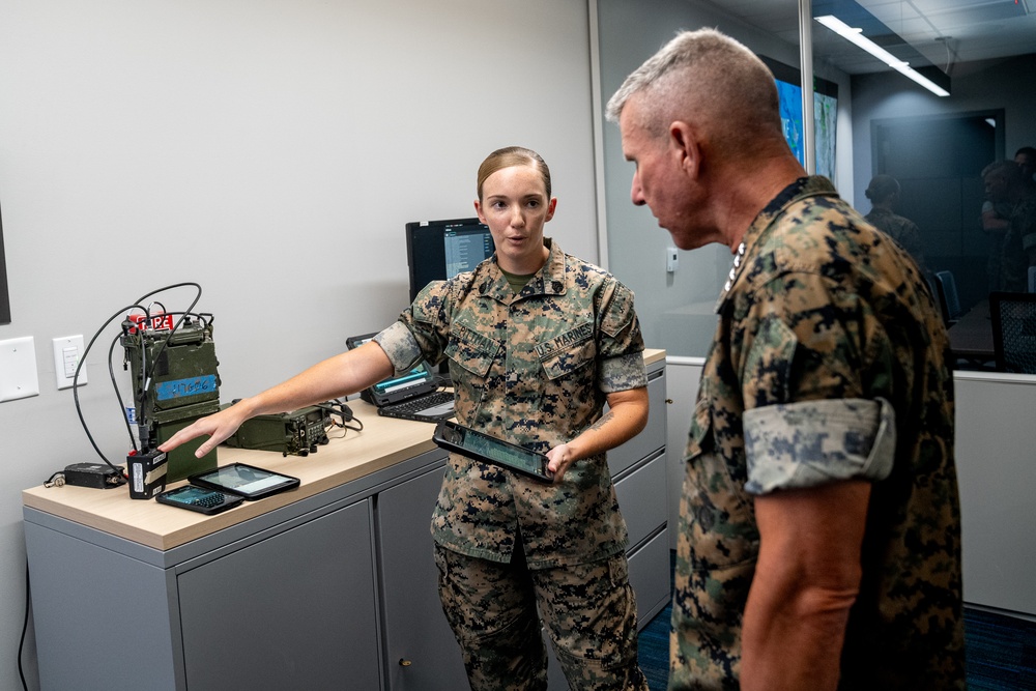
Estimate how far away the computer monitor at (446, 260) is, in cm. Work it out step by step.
Endpoints: (406, 250), (493, 250)
Physical size: about 27.5 cm
Apparent size = 493 - 406 = 87 px
Focal length: about 860 px
Depth = focal length * physical size / apparent size = 860 * 27.5 / 87 = 271.8 cm
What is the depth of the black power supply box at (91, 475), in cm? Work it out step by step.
Endpoints: (63, 474), (126, 479)
Physical size: about 13.2 cm
Apparent size = sqrt((126 - 63)^2 + (479 - 474)^2) = 63 px
Depth = focal length * physical size / apparent size = 860 * 13.2 / 63 = 180.2 cm
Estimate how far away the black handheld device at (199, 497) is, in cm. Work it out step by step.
Endpoints: (155, 497), (244, 500)
Physical size: about 17.0 cm
Apparent size = sqrt((244 - 155)^2 + (500 - 497)^2) = 89 px
Depth = focal length * physical size / apparent size = 860 * 17.0 / 89 = 164.3 cm
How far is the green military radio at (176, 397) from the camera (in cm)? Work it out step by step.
Endpoints: (161, 312), (181, 480)
Physical size: about 35.2 cm
Apparent size = sqrt((181 - 161)^2 + (480 - 312)^2) = 169 px
Depth = focal length * physical size / apparent size = 860 * 35.2 / 169 = 179.1 cm
